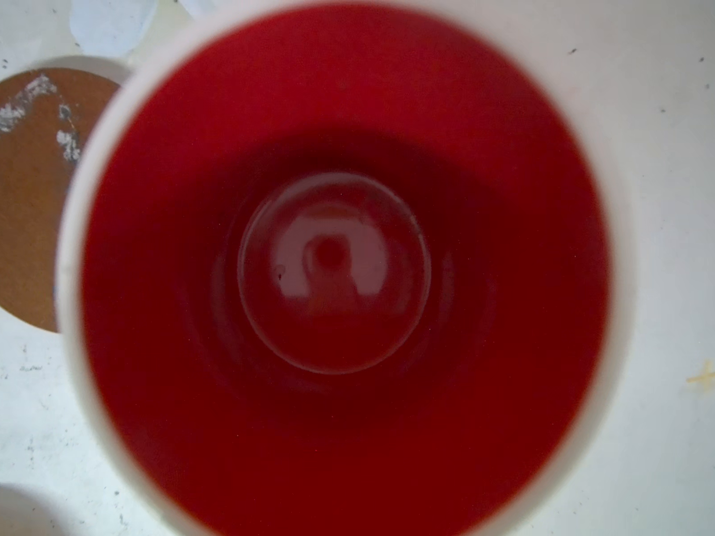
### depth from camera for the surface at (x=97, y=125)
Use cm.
12.1 centimeters

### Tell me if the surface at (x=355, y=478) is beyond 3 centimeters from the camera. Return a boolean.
true

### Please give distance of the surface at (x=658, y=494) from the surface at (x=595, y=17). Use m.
0.252 meters

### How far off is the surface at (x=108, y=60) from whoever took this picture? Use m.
0.131 meters

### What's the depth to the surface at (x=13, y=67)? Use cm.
12.4 centimeters

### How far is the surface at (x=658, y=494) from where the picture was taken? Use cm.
19.6 centimeters

